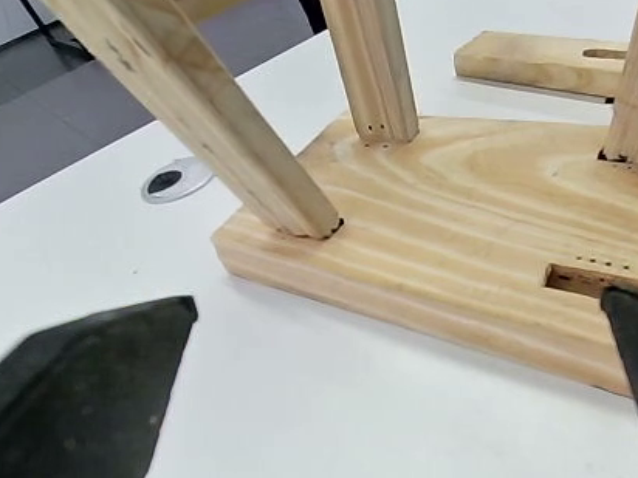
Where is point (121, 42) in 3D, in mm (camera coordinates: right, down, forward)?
(-64, -64, 170)

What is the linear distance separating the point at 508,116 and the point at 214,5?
0.216 metres

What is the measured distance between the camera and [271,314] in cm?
25.0

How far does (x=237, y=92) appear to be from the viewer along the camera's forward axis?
0.190 m

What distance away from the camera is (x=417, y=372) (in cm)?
19.7

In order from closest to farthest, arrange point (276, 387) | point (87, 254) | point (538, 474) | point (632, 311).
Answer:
point (632, 311) → point (538, 474) → point (276, 387) → point (87, 254)

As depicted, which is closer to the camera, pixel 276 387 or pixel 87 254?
pixel 276 387

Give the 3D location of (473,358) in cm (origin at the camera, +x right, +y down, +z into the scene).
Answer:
(6.7, 5.1, 19.3)

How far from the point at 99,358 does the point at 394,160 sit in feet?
0.734

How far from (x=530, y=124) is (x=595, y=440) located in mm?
174

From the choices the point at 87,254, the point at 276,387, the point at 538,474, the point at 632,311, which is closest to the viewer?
the point at 632,311

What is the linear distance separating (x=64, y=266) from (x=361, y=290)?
22.8cm

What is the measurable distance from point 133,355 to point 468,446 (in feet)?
0.449

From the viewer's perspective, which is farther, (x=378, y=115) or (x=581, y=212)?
(x=378, y=115)

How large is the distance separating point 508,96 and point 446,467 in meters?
0.280

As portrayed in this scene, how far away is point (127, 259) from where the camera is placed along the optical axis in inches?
12.87

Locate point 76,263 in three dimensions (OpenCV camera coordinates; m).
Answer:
(-0.163, 0.018, 0.338)

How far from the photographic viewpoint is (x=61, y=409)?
0.062 meters

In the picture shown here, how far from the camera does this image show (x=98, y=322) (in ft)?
0.238

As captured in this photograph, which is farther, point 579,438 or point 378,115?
point 378,115

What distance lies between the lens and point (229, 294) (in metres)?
0.271

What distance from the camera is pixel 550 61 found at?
32.5 cm

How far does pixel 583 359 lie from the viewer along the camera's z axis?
0.535 feet
